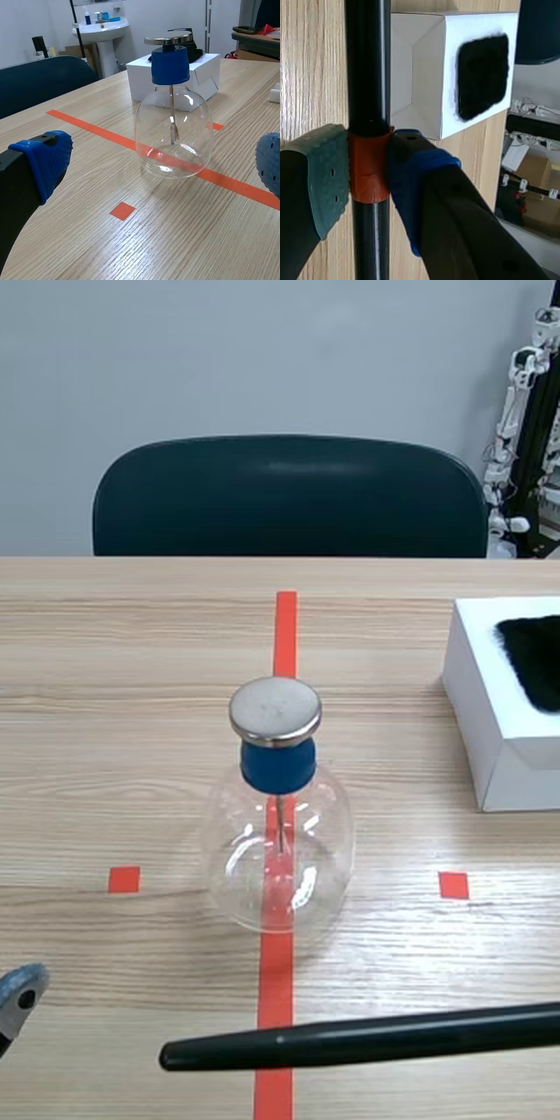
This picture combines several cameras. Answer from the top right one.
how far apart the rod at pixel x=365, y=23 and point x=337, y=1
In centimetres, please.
25.5 centimetres

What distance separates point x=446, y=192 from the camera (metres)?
0.083 metres

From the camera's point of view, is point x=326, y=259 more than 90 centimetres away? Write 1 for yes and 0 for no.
0

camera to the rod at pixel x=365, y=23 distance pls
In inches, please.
3.6 inches

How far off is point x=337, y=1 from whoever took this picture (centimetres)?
32.5 centimetres

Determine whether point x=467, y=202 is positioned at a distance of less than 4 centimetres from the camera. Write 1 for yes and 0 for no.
0

